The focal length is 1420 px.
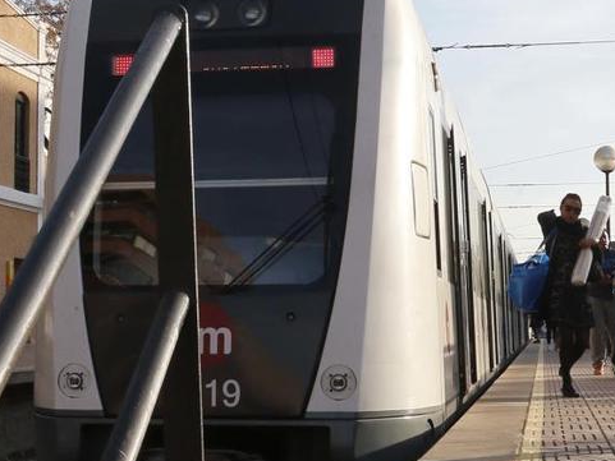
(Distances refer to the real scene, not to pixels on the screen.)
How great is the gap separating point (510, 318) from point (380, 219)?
16.5m

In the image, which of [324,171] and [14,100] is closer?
[324,171]

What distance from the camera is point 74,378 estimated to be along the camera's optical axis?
645 centimetres

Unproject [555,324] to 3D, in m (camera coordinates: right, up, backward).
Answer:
(2.16, -0.82, -12.37)

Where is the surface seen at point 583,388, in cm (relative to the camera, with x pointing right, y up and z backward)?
(252, -145, -1298)

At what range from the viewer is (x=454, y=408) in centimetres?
827

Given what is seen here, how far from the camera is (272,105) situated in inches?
266

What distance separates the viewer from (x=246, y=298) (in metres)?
6.41

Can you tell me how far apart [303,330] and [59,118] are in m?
1.65

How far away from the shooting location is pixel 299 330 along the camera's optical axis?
633cm

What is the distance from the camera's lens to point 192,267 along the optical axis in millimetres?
2511

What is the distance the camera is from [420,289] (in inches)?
268

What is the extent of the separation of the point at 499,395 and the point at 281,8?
604cm

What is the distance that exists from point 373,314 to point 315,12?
154 cm

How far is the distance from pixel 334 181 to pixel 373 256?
41cm

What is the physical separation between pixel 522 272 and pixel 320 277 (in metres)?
6.98

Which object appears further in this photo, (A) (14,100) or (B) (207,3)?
(A) (14,100)

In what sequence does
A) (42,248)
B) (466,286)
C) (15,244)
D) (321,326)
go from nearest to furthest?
(42,248) → (321,326) → (466,286) → (15,244)

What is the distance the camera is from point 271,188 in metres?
6.63

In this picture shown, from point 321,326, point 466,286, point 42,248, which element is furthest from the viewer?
point 466,286

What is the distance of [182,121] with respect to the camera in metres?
2.49

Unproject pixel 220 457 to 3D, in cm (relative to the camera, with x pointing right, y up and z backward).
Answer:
(-37, -98, -607)
